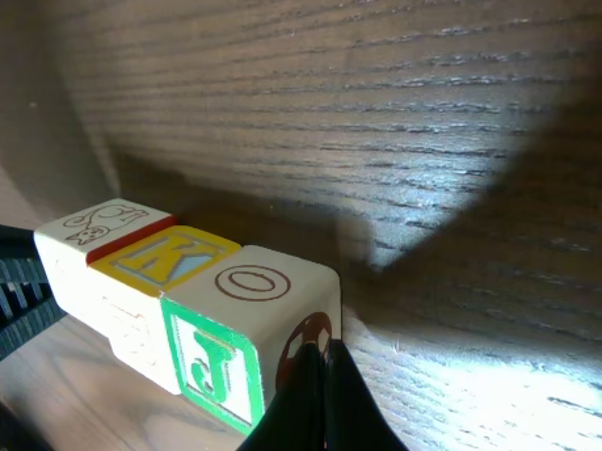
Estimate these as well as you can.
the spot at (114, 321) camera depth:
11.1 centimetres
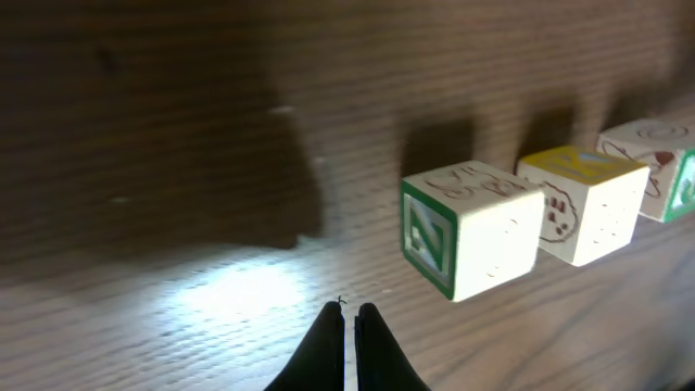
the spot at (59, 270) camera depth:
8.4 centimetres
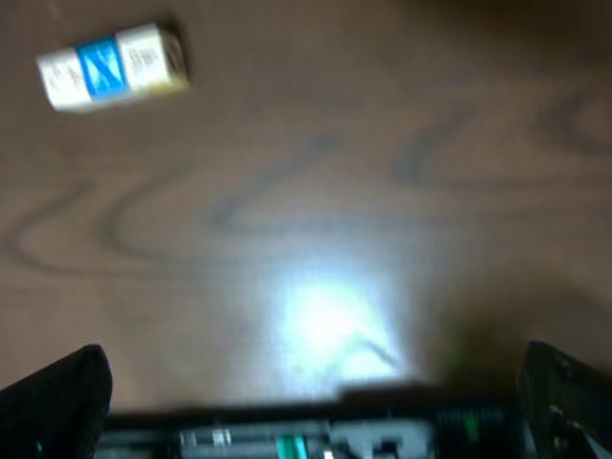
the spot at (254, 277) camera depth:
31.1 centimetres
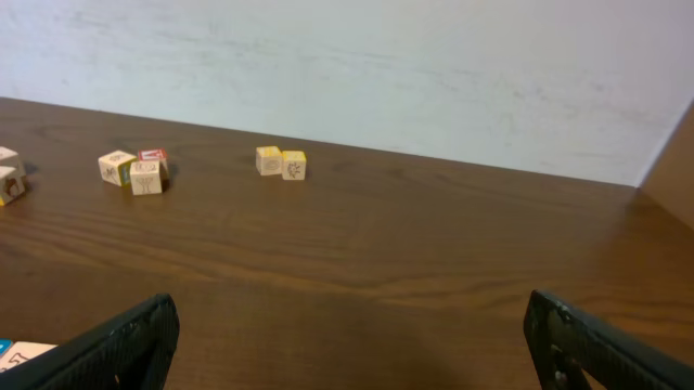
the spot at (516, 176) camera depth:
59.0 centimetres
